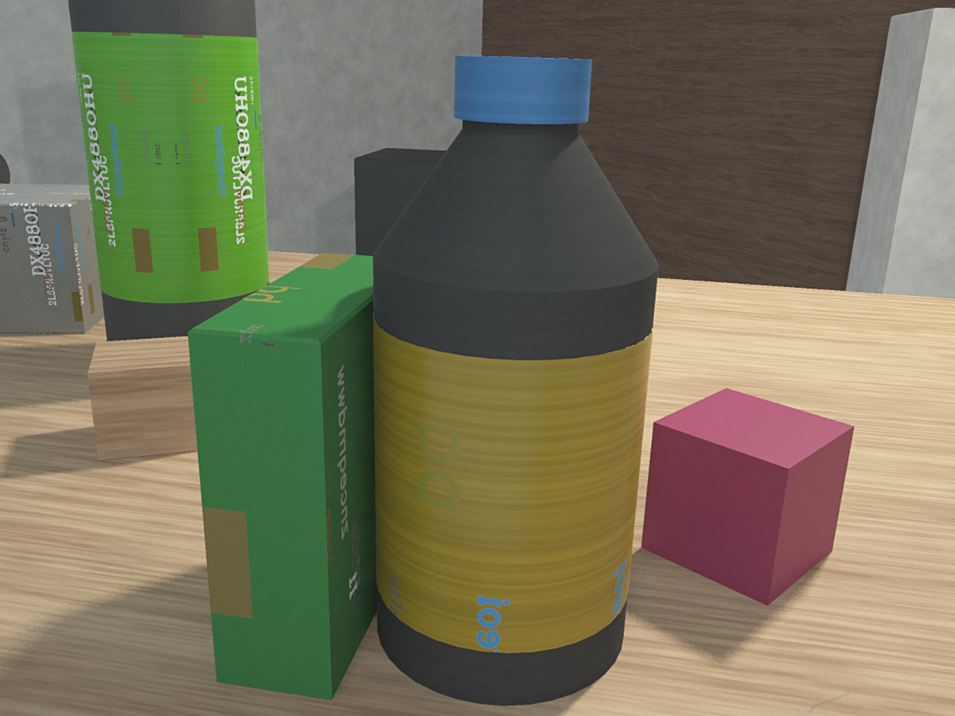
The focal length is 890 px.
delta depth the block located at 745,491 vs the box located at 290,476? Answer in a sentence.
Measured from the camera, the block located at 745,491 sits behind the box located at 290,476 by 5.7 cm.
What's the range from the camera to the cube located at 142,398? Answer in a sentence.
The cube located at 142,398 has a depth from the camera of 32.5 cm.
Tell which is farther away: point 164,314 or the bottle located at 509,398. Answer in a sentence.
Of point 164,314 and the bottle located at 509,398, the more remote from the camera is point 164,314.
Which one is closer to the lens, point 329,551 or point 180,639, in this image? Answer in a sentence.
Comparing point 329,551 with point 180,639, the nearer to the camera is point 329,551.
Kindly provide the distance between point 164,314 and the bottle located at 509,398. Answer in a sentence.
A straight line from point 164,314 to the bottle located at 509,398 would be 24.9 cm long.
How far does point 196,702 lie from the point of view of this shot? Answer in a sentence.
Point 196,702 sits 20.9 cm from the camera.
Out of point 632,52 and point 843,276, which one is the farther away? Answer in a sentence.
Depth comparison of point 632,52 and point 843,276: the farther is point 632,52.
